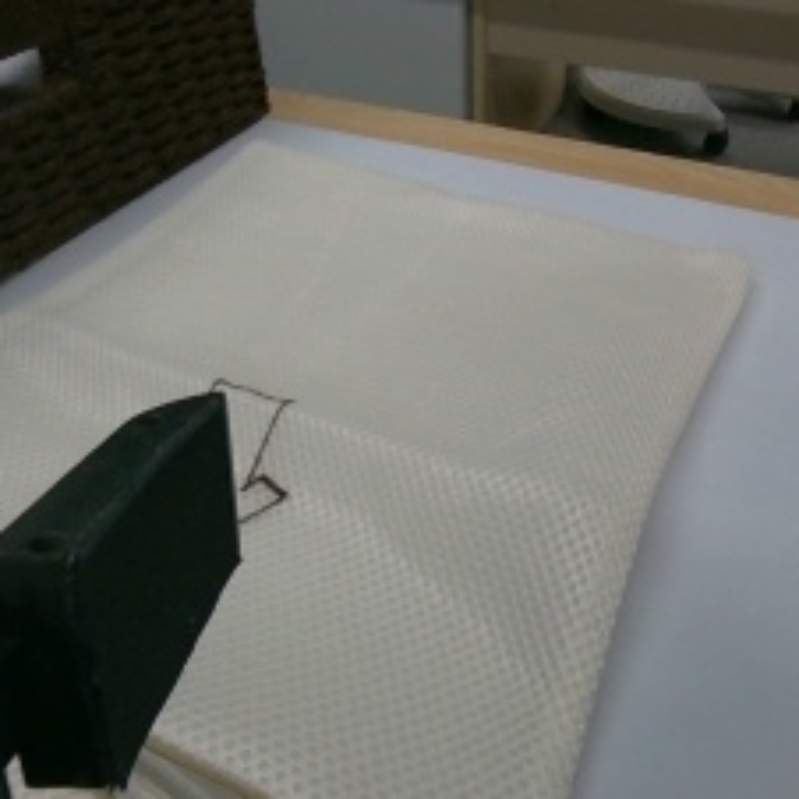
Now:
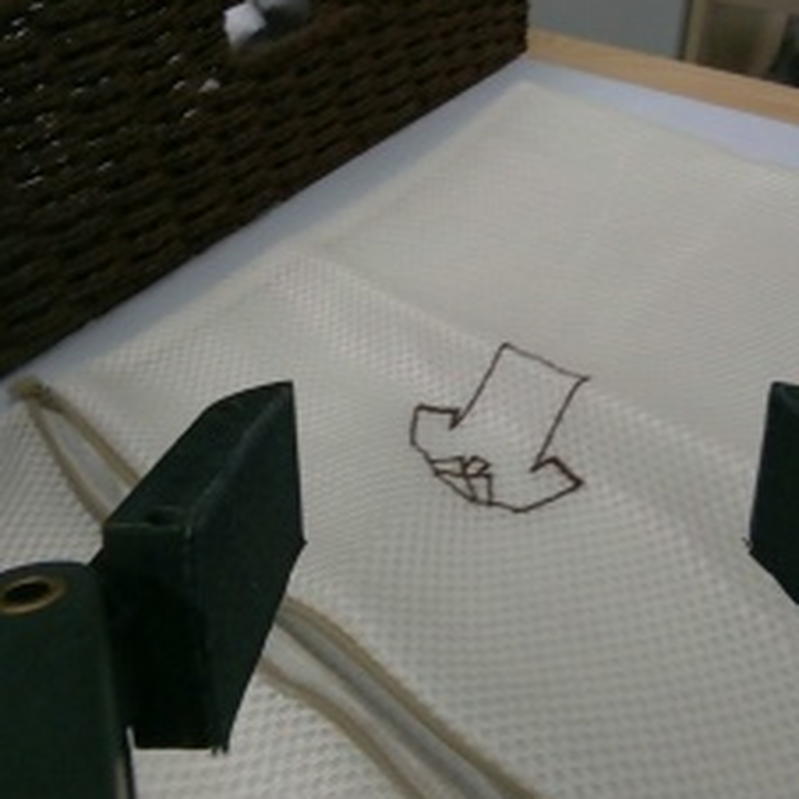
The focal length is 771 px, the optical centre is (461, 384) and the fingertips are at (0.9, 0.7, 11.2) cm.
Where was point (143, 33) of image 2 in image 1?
out of view
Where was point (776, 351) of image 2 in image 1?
[466, 361]
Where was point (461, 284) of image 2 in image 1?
[185, 331]
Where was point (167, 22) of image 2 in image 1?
out of view
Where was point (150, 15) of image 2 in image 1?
out of view
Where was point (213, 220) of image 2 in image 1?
out of view
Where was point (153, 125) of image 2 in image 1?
out of view
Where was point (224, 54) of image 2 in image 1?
out of view
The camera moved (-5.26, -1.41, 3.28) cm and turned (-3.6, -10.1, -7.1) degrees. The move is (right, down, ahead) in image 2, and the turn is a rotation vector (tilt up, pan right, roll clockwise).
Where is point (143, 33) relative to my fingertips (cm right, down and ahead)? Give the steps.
In image 1: out of view, so can't triangulate
Depth: about 27.6 cm
Right of the camera: about -11.5 cm
Down from the camera: about -12.7 cm
Offset = (right, down, depth) - fingertips = (-11.5, -12.7, 27.6) - (0.9, 0.7, 11.2) = (-12.4, -13.4, 16.4) cm
Between the fingers? no
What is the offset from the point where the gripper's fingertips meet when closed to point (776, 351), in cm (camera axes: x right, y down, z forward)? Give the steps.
In image 1: (466, 361)
Lens distortion: small
Corrected for the turn = (466, 361) rotated by (3.6, 10.1, 7.1) degrees = (609, 321)
Shift in x = 609 - 776 = -167 px
Pixels from centre = 609 - 461 = 148 px
Depth = (focal length * move right - pixels from centre * move ahead) / shift = (771 * (-5.26) - 148 * 3.28) / (-167) = (-4055.46 - 485.44) / (-167) = -4540.9 / (-167) = 27.2 cm
Right of the camera = (x - centre x) * depth / focal length = (776 - 461) * 27.2 / 771 = 11.1 cm
Down from the camera = (y - centre y) * depth / focal length = (351 - 384) * 27.2 / 771 = -1.2 cm
Offset = (right, down, depth) - fingertips = (11.1, -1.2, 27.2) - (0.9, 0.7, 11.2) = (10.2, -1.9, 16.0) cm
Between the fingers? no
